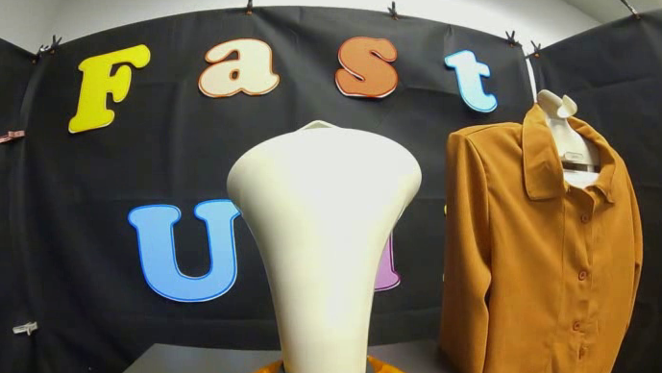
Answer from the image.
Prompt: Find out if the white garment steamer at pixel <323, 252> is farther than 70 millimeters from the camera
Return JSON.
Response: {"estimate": true}

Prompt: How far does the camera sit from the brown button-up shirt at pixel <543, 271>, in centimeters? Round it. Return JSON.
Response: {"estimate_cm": 37}

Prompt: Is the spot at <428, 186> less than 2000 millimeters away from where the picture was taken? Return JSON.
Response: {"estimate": true}

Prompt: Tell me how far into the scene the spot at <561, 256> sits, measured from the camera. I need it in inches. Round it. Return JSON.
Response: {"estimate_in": 15}

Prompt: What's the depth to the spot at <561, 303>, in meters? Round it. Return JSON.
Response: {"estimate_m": 0.37}

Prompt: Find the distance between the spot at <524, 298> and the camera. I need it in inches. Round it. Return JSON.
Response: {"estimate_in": 14}

